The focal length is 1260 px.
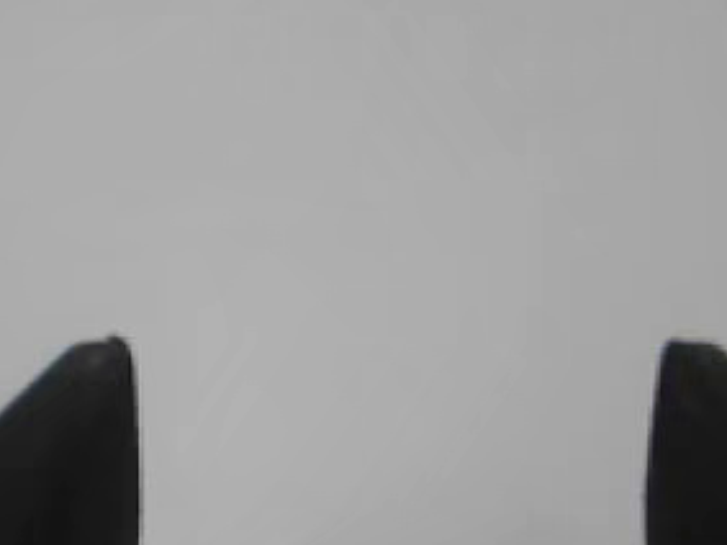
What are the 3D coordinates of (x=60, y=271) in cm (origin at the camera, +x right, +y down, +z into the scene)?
(-9.2, -0.1, 38.8)

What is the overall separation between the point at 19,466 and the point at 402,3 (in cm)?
36.3

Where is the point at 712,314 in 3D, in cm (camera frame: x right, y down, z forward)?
(10.4, 1.2, 38.3)

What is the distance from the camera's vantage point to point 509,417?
36.7cm

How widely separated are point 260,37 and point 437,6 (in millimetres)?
64

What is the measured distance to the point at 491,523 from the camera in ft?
1.160

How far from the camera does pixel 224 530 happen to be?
35.2 cm

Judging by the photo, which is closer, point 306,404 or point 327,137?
point 306,404

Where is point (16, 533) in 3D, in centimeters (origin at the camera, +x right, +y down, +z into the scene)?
(-2.4, 1.7, 9.0)

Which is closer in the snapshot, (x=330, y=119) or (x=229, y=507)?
(x=229, y=507)

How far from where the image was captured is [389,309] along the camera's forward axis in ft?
1.255

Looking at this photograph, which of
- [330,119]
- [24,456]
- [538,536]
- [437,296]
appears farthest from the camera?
[330,119]

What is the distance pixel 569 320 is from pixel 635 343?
0.80 inches

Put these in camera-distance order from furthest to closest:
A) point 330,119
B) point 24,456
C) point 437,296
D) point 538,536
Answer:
point 330,119 → point 437,296 → point 538,536 → point 24,456

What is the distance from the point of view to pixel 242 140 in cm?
41.1

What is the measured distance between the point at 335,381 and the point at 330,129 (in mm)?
88

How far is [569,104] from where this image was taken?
41.9 cm

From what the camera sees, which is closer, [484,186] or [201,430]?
[201,430]

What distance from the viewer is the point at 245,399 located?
0.370m

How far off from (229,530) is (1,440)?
10.20 inches

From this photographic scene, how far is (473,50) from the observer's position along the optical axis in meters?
0.429

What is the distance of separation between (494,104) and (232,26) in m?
0.095

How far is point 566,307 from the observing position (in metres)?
0.384
